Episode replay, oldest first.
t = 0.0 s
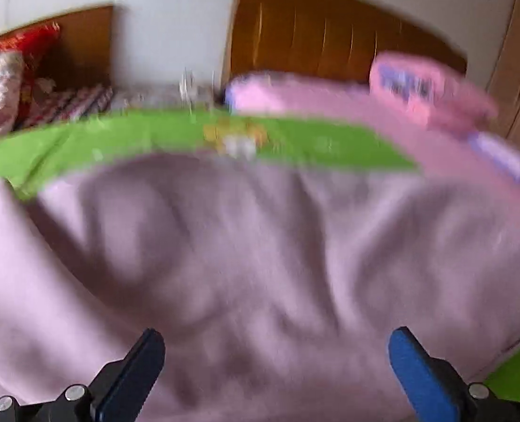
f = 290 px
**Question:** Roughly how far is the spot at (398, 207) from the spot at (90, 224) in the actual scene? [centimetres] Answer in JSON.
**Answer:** {"answer_cm": 28.3}

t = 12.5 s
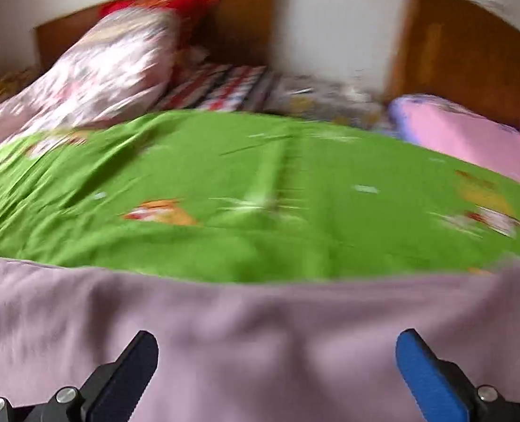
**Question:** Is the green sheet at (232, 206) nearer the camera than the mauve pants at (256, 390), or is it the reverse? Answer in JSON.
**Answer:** {"answer": "mauve pants"}

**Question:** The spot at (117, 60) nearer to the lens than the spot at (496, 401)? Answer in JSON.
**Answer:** {"answer": false}

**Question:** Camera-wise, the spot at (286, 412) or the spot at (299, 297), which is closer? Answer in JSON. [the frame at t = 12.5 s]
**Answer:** {"answer": "spot at (286, 412)"}

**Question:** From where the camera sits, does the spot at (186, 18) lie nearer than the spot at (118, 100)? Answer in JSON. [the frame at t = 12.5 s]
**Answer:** {"answer": false}

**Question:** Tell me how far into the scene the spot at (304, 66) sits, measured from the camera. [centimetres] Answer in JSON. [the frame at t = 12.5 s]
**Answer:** {"answer_cm": 141.5}

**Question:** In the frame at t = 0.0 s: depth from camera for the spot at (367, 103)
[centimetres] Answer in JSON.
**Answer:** {"answer_cm": 132.6}

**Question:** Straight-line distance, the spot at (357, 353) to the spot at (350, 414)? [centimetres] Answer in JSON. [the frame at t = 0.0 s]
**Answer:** {"answer_cm": 4.2}

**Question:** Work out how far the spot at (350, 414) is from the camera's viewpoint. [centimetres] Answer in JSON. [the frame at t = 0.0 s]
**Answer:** {"answer_cm": 13.1}

